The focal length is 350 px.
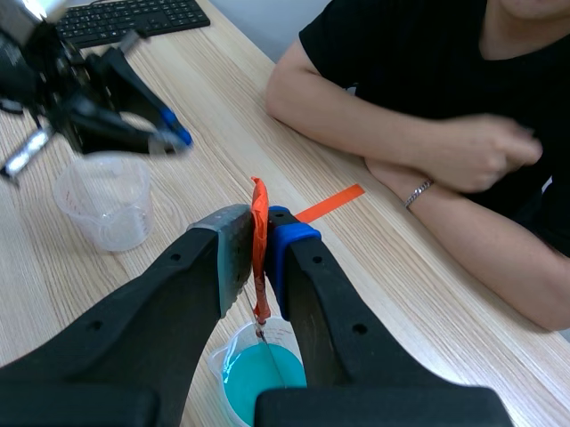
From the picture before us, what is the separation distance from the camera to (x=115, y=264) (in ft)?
1.339

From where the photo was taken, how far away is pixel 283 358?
34.3 centimetres

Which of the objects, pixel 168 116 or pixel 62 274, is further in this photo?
pixel 62 274

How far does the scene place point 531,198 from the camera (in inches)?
18.37

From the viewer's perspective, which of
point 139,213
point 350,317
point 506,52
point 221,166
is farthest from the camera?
point 221,166

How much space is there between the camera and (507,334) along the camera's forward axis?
1.373 ft

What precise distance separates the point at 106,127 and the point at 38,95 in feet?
0.179

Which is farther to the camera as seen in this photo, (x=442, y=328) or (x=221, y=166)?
(x=221, y=166)

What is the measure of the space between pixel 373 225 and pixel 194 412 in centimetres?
31.3

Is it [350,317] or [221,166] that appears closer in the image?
[350,317]

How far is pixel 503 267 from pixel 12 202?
0.618 m

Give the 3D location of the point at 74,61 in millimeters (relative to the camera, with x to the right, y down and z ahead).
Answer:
(-161, -112, 256)

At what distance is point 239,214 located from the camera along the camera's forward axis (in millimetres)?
115

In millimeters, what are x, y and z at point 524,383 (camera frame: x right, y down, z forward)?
(264, 195, 388)

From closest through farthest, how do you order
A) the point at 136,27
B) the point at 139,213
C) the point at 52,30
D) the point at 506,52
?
the point at 52,30
the point at 139,213
the point at 506,52
the point at 136,27

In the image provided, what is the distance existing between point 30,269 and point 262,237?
0.401 m

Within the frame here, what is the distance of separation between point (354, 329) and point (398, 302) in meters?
0.388

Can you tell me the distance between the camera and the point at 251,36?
87.6cm

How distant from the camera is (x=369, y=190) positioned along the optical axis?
1.709ft

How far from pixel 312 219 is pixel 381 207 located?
4.21 inches

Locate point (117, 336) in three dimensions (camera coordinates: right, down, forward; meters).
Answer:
(-0.030, 0.022, 0.061)

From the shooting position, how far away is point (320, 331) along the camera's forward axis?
7.2 centimetres

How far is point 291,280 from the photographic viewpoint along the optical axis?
9.9 cm
